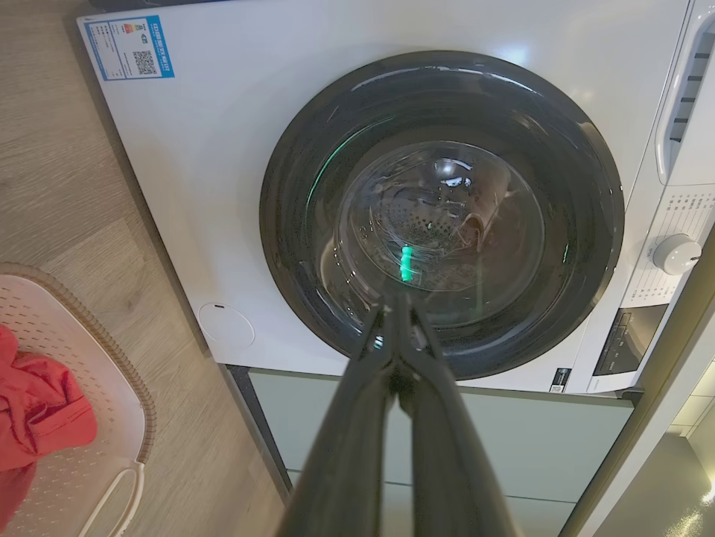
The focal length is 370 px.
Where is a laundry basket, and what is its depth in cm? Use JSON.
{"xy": [5, 291], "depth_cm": 31.5}
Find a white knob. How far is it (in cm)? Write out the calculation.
Location: (677, 254)
Edges: (662, 269), (691, 240)
Size in the image = √((691 − 662)² + (269 − 240)²) = 41 px
Real size ≈ 5.1 cm
Distance = focal length × real size ÷ size in the image = 370 × 5.1 ÷ 41 = 46.0 cm
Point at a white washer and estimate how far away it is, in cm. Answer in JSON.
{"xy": [214, 68], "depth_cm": 43.7}
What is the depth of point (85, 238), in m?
0.490
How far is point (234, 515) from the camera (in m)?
0.905
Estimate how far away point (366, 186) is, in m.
0.503
